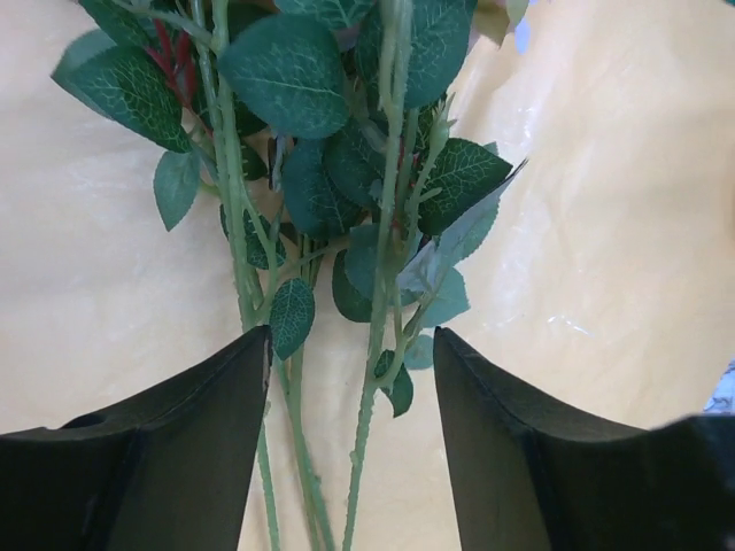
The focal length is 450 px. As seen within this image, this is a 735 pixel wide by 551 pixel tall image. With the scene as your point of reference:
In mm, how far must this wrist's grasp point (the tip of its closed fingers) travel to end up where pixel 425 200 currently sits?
53

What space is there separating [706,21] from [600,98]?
0.068m

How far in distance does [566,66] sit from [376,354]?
0.168 meters

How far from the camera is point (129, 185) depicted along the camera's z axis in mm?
190

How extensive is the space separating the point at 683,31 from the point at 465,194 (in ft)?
0.588

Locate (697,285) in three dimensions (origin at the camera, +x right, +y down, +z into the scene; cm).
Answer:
(20.5, 0.3, 27.8)

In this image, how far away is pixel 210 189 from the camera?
19.2cm

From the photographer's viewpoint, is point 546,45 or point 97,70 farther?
point 546,45

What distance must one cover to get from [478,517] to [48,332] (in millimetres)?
200

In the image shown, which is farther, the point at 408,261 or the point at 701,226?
the point at 701,226

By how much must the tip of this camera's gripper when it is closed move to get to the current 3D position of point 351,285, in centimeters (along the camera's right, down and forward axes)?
(-0.1, -1.7, 3.7)

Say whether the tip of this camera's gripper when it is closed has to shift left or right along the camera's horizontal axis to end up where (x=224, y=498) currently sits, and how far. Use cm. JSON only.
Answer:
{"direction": "left", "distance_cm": 2.7}

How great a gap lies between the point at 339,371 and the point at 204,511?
0.484ft

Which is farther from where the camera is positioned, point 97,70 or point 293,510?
point 293,510

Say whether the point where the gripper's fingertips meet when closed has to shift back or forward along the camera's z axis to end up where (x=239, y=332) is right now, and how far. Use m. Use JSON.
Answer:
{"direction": "forward", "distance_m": 0.070}

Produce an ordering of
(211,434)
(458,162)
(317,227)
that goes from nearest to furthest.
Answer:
(211,434) < (458,162) < (317,227)

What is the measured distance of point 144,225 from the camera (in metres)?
0.196

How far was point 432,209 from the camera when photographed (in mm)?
153

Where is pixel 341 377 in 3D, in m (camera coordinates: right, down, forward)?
(-0.015, 0.051, 0.239)

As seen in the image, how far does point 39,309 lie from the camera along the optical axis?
0.196 m

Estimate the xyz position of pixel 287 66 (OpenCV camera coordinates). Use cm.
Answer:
(-2.3, -5.9, 12.2)

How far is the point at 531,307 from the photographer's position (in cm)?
25.4

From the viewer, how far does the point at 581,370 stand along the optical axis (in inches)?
10.86

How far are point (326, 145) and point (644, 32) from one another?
0.181 metres

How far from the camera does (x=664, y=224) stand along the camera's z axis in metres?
0.259

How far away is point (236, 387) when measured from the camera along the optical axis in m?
0.111

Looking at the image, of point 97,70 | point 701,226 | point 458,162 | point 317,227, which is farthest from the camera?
point 701,226
